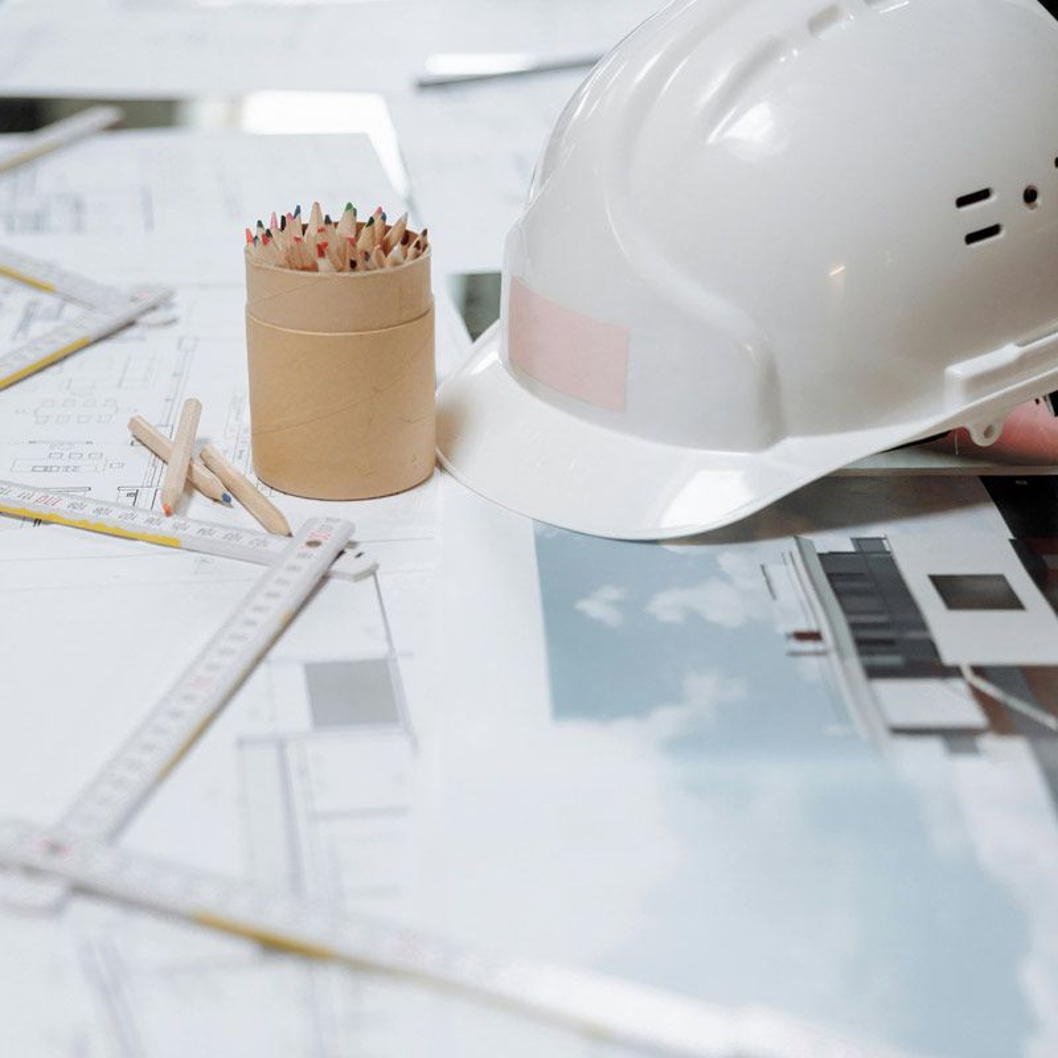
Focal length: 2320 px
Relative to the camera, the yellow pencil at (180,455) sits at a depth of 34.2 in.
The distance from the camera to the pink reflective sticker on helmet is 33.6 in.
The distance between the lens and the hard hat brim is 33.1 in.
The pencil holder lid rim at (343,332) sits 32.6 in from the camera.
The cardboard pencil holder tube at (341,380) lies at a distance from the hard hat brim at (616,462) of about 4.1 in.
